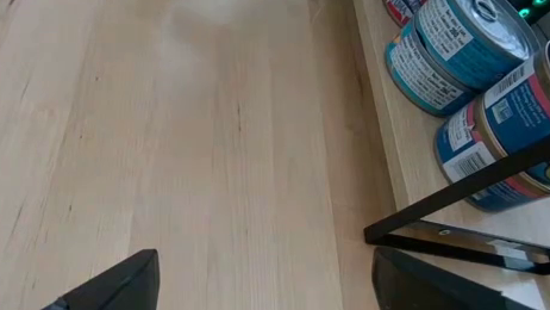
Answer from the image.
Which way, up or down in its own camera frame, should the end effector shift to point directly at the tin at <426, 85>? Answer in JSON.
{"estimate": "up"}

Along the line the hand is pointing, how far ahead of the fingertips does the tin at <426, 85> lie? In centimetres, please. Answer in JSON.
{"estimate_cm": 19.9}

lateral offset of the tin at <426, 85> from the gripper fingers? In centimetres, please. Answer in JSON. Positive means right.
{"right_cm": 13.4}

